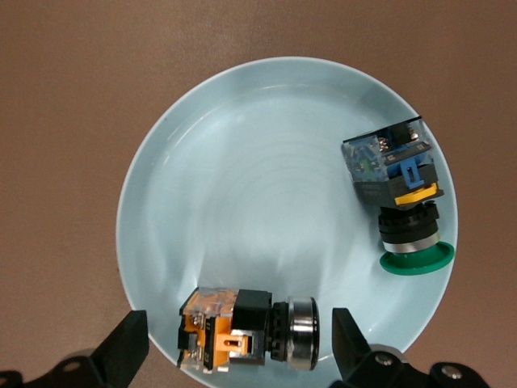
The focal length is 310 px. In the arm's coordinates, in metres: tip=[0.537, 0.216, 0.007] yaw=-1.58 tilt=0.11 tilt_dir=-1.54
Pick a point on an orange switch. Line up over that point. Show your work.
Orange switch: pixel (242, 330)
Going straight down, the gripper lands at: (241, 315)
Offset right in the image ≈ -0.001 m
Offset up in the image ≈ 0.003 m
Image right, in the arm's axes = (cos(yaw), sin(yaw)) = (cos(-1.58), sin(-1.58)) = (-0.009, -1.000)
Image up, in the arm's axes = (-sin(yaw), cos(yaw)) = (1.000, -0.009)
Move = offset right × image right + offset up × image up = -0.001 × (-0.009, -1.000) + 0.003 × (1.000, -0.009) = (0.003, 0.001) m
Goal = tip + move = (0.537, 0.216) + (0.003, 0.001) = (0.540, 0.217) m
Length of the move = √(0.003² + 0.001²) = 0.003 m
Already lined up (within 0.02 m)? 0.003 < 0.02, so yes
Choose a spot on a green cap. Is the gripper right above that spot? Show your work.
Green cap: pixel (418, 260)
Going straight down, the gripper lands at: (241, 315)
Offset right in the image ≈ 0.093 m
Offset up in the image ≈ 0.028 m
Image right, in the arm's axes = (cos(yaw), sin(yaw)) = (cos(-1.58), sin(-1.58)) = (-0.009, -1.000)
Image up, in the arm's axes = (-sin(yaw), cos(yaw)) = (1.000, -0.009)
Move = offset right × image right + offset up × image up = 0.093 × (-0.009, -1.000) + 0.028 × (1.000, -0.009) = (0.027, -0.093) m
Goal = tip + move = (0.537, 0.216) + (0.027, -0.093) = (0.564, 0.123) m
Length of the move = √(0.027² + (-0.093)²) = 0.097 m
Lined up (within 0.02 m)? 0.097 ≥ 0.02, so no
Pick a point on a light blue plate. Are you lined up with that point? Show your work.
Light blue plate: pixel (242, 162)
Going straight down, the gripper lands at: (241, 315)
Offset right in the image ≈ 0.003 m
Offset up in the image ≈ 0.081 m
Image right, in the arm's axes = (cos(yaw), sin(yaw)) = (cos(-1.58), sin(-1.58)) = (-0.009, -1.000)
Image up, in the arm's axes = (-sin(yaw), cos(yaw)) = (1.000, -0.009)
Move = offset right × image right + offset up × image up = 0.003 × (-0.009, -1.000) + 0.081 × (1.000, -0.009) = (0.081, -0.004) m
Goal = tip + move = (0.537, 0.216) + (0.081, -0.004) = (0.618, 0.212) m
Length of the move = √(0.081² + (-0.004)²) = 0.081 m
Lined up (within 0.02 m)? 0.081 ≥ 0.02, so no
